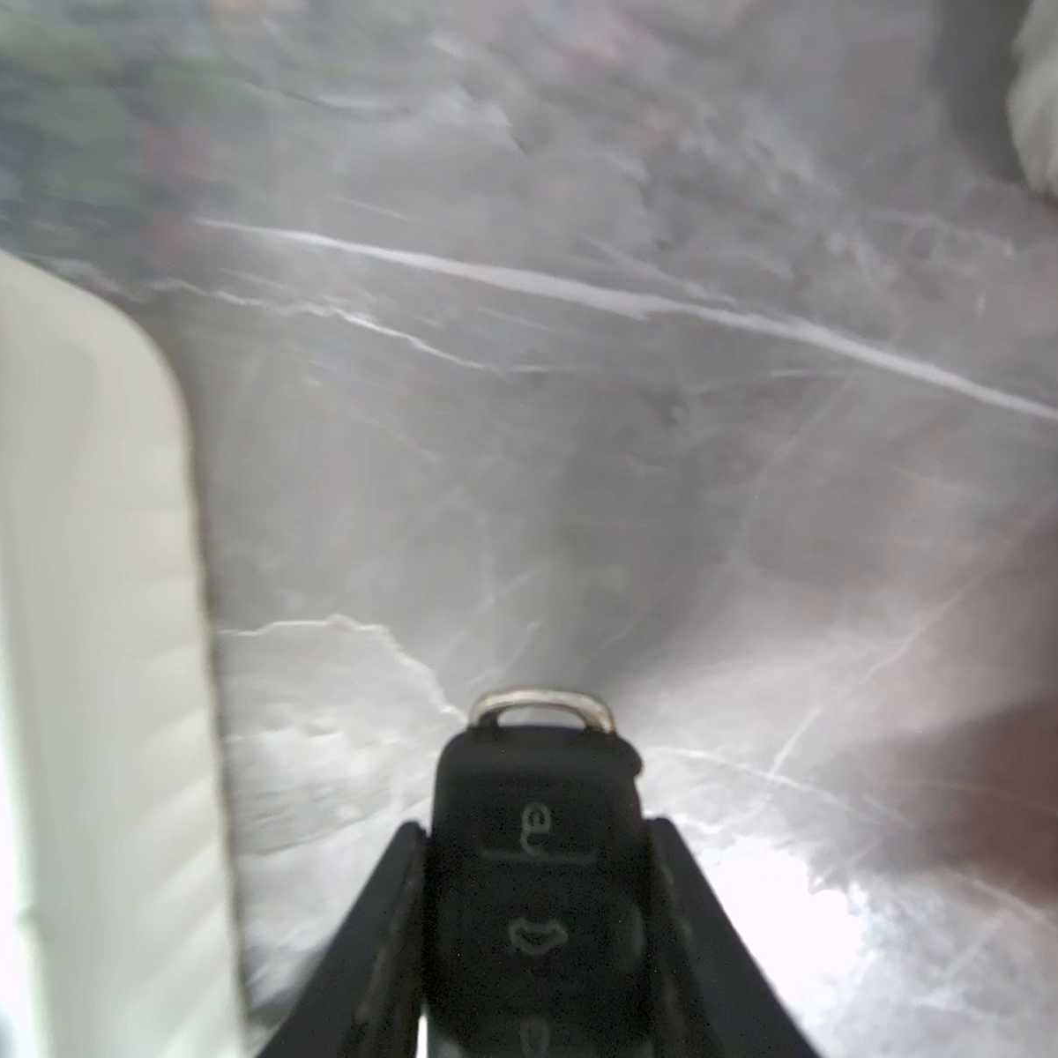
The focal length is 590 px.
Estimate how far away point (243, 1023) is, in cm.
16.0
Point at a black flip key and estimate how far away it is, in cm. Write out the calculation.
Position in the image: (535, 850)
Opposite edges: (427, 874), (647, 874)
Size in the image = 647 − 427 = 220 px
Real size ≈ 3.0 cm
Depth = focal length × real size / size in the image = 590 × 3.0 / 220 = 8.0 cm
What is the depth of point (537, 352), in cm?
14.3
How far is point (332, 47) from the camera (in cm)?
15.0
